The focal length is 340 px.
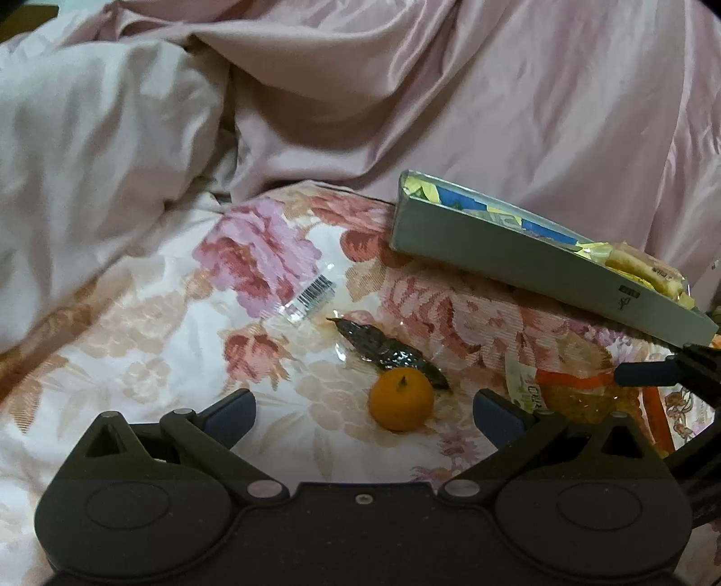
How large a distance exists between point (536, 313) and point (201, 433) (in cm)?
22.5

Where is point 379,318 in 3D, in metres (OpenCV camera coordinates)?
(0.010, 0.005, 0.233)

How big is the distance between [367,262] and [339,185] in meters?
0.208

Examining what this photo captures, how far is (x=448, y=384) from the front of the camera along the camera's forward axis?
208 millimetres

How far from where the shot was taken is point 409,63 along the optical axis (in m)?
0.324

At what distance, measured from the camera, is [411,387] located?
17.3 cm

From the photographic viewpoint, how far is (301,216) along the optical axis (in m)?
0.243

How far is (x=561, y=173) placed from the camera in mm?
435

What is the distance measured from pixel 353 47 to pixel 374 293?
252 millimetres

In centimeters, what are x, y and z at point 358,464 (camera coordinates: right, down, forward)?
(-0.3, 7.5, 15.2)

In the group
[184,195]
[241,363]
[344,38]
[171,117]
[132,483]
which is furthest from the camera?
[184,195]

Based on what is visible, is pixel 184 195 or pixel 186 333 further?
pixel 184 195

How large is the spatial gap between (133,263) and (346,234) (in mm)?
164

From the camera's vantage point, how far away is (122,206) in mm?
181

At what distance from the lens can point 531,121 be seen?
0.424 metres

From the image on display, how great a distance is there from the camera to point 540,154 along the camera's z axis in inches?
17.12

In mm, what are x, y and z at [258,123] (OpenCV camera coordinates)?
(-109, -191, 294)

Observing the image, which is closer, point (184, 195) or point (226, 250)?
point (226, 250)

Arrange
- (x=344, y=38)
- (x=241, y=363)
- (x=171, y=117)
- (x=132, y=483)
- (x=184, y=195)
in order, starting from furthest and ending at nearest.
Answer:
(x=184, y=195)
(x=344, y=38)
(x=171, y=117)
(x=241, y=363)
(x=132, y=483)

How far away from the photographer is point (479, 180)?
1.565 feet

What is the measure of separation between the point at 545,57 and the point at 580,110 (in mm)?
114

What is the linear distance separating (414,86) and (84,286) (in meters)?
0.413

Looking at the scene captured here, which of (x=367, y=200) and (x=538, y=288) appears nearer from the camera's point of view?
(x=538, y=288)
